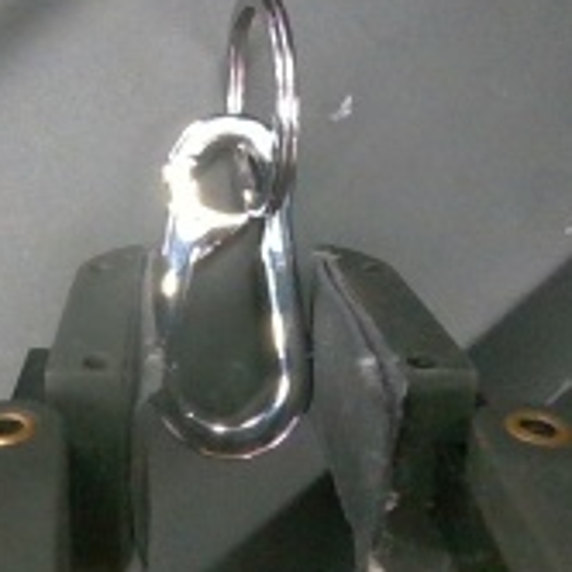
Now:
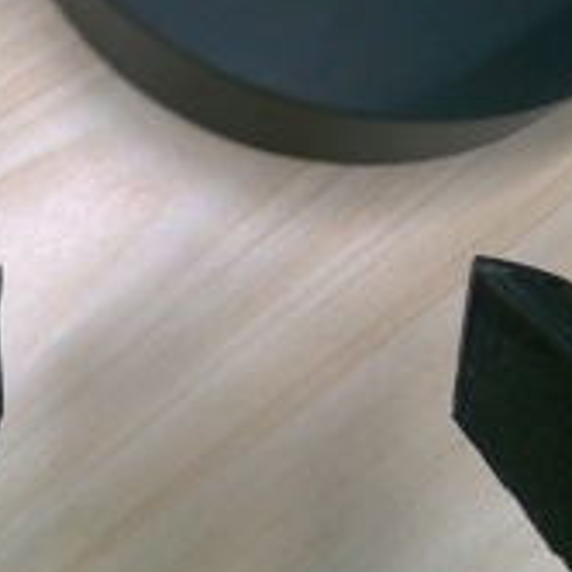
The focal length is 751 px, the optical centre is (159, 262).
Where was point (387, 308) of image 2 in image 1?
out of view
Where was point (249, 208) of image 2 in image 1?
out of view
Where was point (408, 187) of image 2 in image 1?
out of view
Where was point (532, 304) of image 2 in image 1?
on the gripper
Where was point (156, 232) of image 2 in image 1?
out of view
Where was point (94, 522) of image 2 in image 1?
out of view
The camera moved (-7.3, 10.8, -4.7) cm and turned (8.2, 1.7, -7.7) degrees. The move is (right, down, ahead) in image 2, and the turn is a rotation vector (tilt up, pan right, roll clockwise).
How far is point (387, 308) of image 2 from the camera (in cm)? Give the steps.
Same point in image 1: out of view, so can't triangulate
Depth ≈ 15.0 cm
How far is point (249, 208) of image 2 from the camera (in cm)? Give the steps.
Same point in image 1: out of view, so can't triangulate
Depth ≈ 15.1 cm
